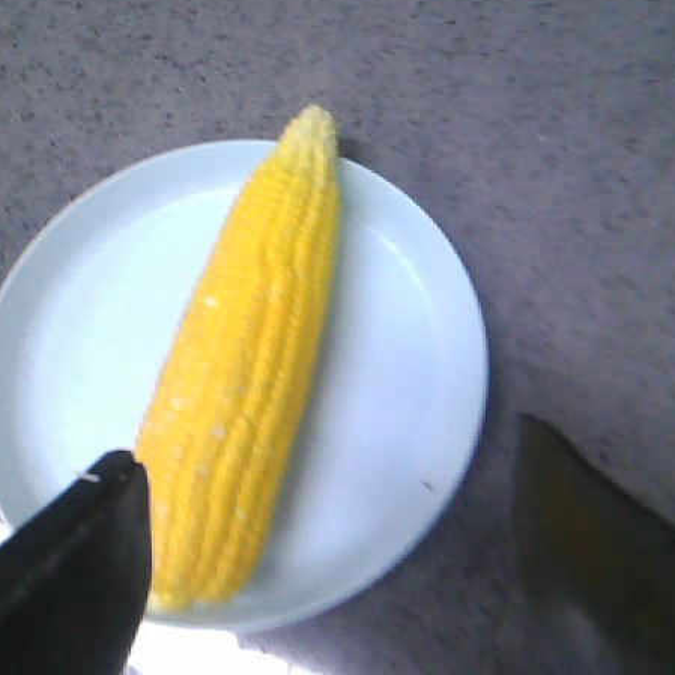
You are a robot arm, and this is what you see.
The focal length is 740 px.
### Is the width of the corn near (250,361) above 2 cm? True or false?
True

### Actual length of the corn near (250,361), please.
The maximum extent of the corn near (250,361) is roughly 17.9 cm.

### Tell me how far into the scene the corn near (250,361) sits, measured from the camera.
The corn near (250,361) is at a depth of 23.5 cm.

